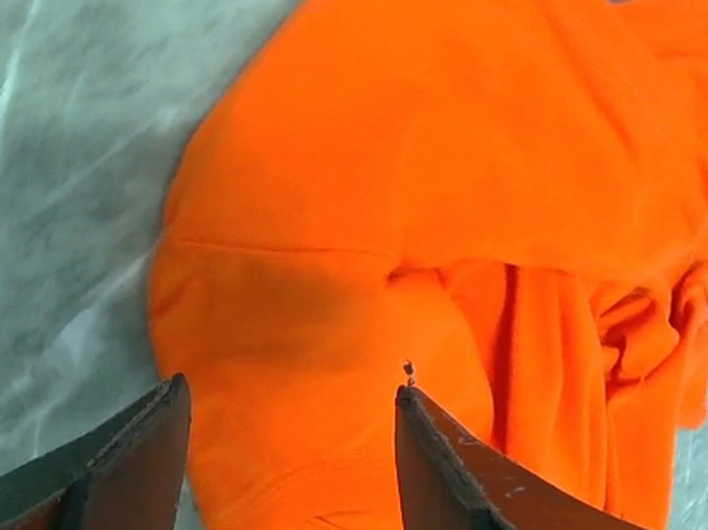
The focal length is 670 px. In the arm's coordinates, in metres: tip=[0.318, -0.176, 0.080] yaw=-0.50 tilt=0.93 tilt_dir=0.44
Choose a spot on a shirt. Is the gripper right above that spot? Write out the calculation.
Shirt: pixel (457, 161)
Spot straight below the gripper: (173, 350)
Gap right in the image ≈ 0.095 m
Gap up in the image ≈ 0.057 m
Image right, in the arm's axes = (cos(yaw), sin(yaw)) = (cos(-0.50), sin(-0.50)) = (0.878, -0.479)
Image up, in the arm's axes = (-sin(yaw), cos(yaw)) = (0.479, 0.878)
Move = gap right · image right + gap up · image up = 0.095 · (0.878, -0.479) + 0.057 · (0.479, 0.878) = (0.111, 0.005) m
Goal = tip + move = (0.318, -0.176) + (0.111, 0.005) = (0.429, -0.171) m
Length of the move = √(0.111² + 0.005²) = 0.111 m
Lined up (within 0.02 m)? 0.111 ≥ 0.02, so no
